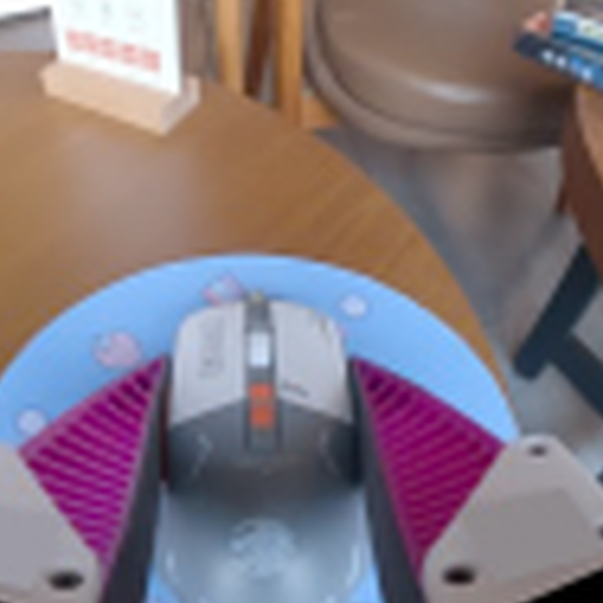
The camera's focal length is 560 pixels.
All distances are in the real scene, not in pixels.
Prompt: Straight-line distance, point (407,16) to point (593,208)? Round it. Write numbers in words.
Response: Nineteen inches

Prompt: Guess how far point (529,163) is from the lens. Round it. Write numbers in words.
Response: Fifty-one inches

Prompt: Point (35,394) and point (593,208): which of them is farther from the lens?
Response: Point (593,208)

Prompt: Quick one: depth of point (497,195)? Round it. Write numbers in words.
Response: Forty-seven inches

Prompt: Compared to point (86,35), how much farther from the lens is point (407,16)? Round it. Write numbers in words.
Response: Fifteen inches

